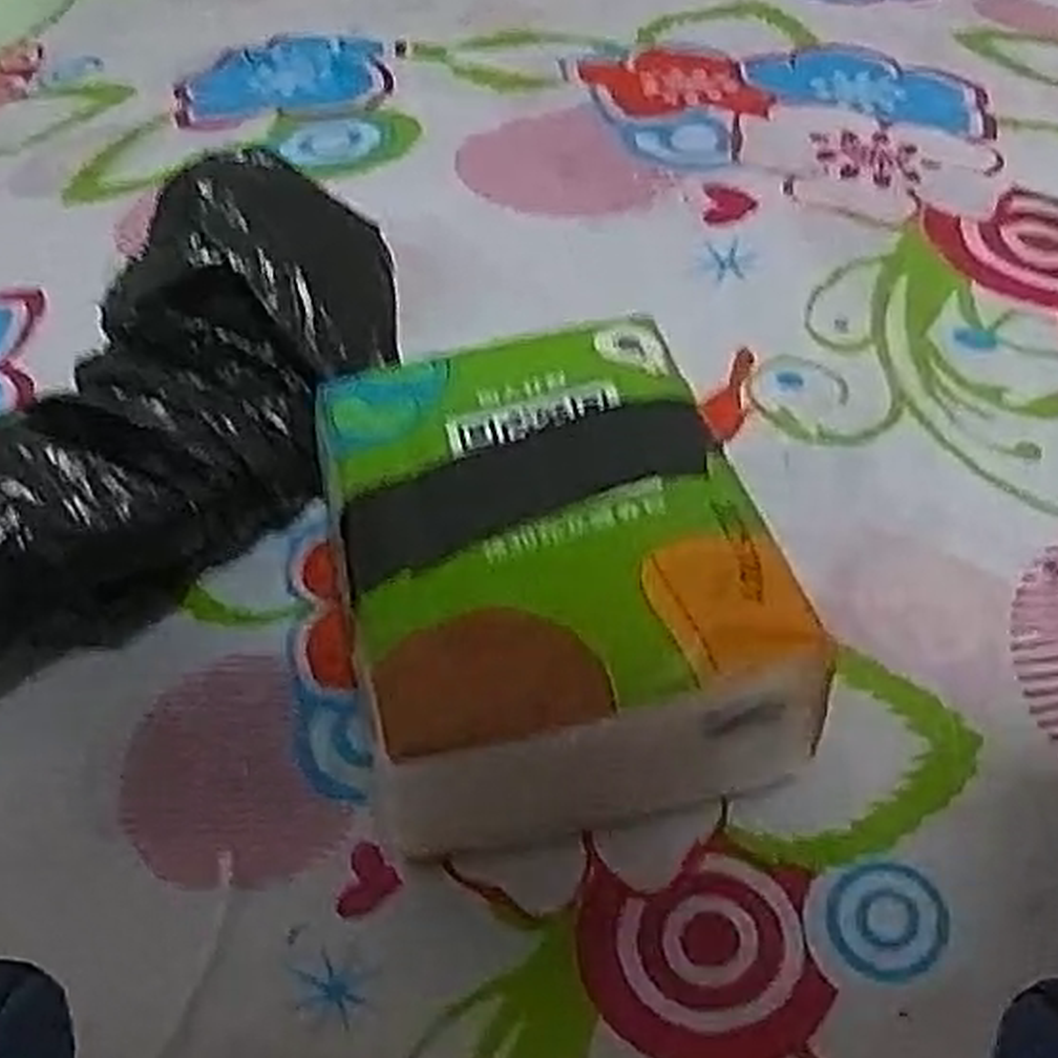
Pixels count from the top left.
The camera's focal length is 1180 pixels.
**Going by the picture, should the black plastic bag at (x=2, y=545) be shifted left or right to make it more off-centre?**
left

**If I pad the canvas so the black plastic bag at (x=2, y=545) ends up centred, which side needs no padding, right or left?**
right

